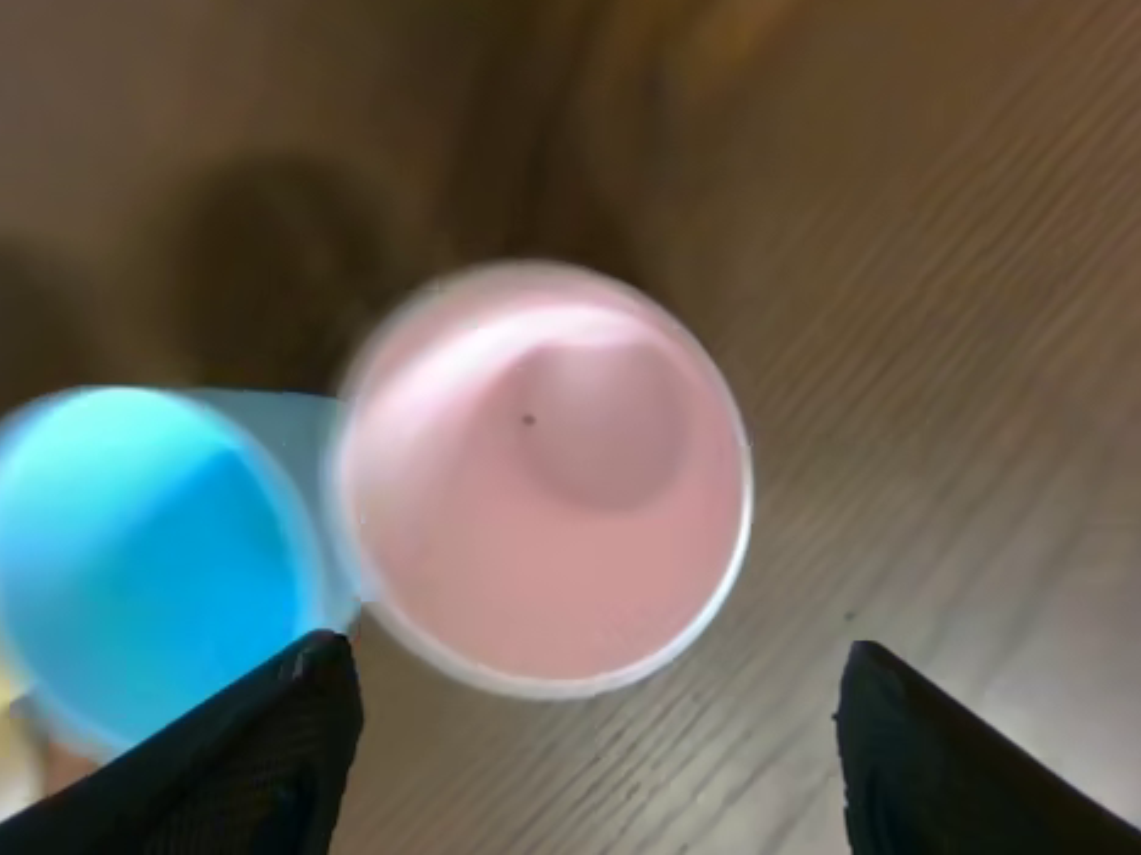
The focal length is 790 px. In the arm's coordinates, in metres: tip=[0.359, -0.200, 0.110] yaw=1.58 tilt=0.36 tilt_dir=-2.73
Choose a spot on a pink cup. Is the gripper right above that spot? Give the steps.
Pink cup: at (544, 476)
Going straight down, the gripper lands at: (652, 510)
Offset right in the image ≈ -0.028 m
Offset up in the image ≈ 0.008 m
Image right, in the arm's axes = (cos(yaw), sin(yaw)) = (cos(1.58), sin(1.58)) = (-0.009, 1.000)
Image up, in the arm's axes = (-sin(yaw), cos(yaw)) = (-1.000, -0.009)
Move = offset right × image right + offset up × image up = -0.028 × (-0.009, 1.000) + 0.008 × (-1.000, -0.009) = (-0.008, -0.028) m
Goal = tip + move = (0.359, -0.200) + (-0.008, -0.028) = (0.351, -0.228) m
Distance to move = √((-0.008)² + (-0.028)²) = 0.029 m
Lined up (within 0.02 m)? 0.029 ≥ 0.02, so no
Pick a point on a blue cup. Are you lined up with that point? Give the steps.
Blue cup: at (147, 563)
Going straight down, the gripper lands at: (652, 510)
Offset right in the image ≈ -0.109 m
Offset up in the image ≈ -0.006 m
Image right, in the arm's axes = (cos(yaw), sin(yaw)) = (cos(1.58), sin(1.58)) = (-0.009, 1.000)
Image up, in the arm's axes = (-sin(yaw), cos(yaw)) = (-1.000, -0.009)
Move = offset right × image right + offset up × image up = -0.109 × (-0.009, 1.000) + (-0.006) × (-1.000, -0.009) = (0.007, -0.109) m
Goal = tip + move = (0.359, -0.200) + (0.007, -0.109) = (0.366, -0.309) m
Distance to move = √(0.007² + (-0.109)²) = 0.109 m
Lined up (within 0.02 m)? 0.109 ≥ 0.02, so no
